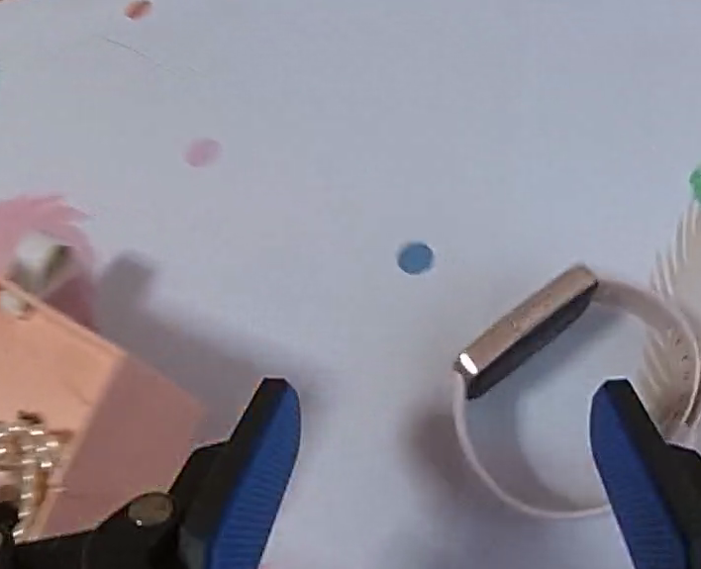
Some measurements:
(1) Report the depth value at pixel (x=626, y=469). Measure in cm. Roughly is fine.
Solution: 9
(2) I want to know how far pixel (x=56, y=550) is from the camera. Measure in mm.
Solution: 78
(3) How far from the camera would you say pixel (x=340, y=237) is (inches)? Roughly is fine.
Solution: 7
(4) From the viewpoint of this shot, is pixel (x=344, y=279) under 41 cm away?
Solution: Yes
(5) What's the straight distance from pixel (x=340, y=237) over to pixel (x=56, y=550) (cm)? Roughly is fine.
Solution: 13
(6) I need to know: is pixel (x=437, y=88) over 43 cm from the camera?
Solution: No
